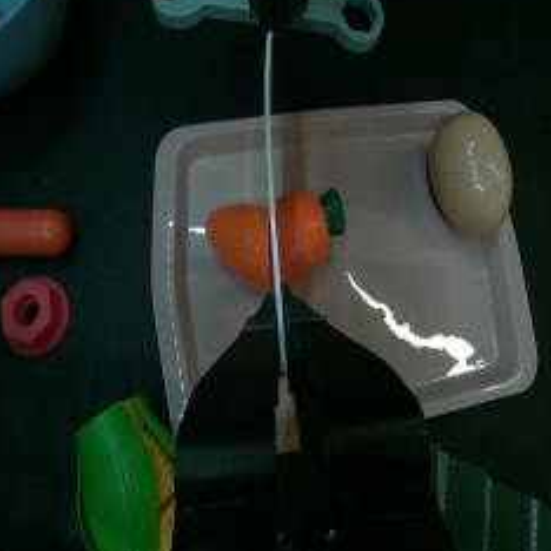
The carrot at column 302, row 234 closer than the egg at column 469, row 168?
yes
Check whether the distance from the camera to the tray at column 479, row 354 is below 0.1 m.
no
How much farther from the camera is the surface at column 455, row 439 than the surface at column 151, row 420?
0.046 m
